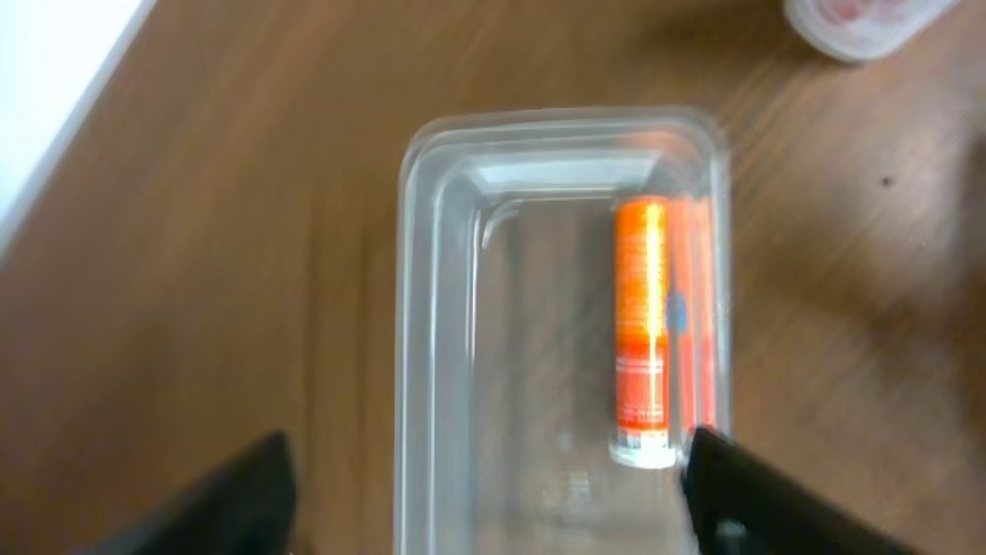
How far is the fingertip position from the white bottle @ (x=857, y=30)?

12.3 in

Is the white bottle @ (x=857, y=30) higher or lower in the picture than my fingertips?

higher

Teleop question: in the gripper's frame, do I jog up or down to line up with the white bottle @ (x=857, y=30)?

up

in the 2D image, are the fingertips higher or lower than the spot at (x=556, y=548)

higher

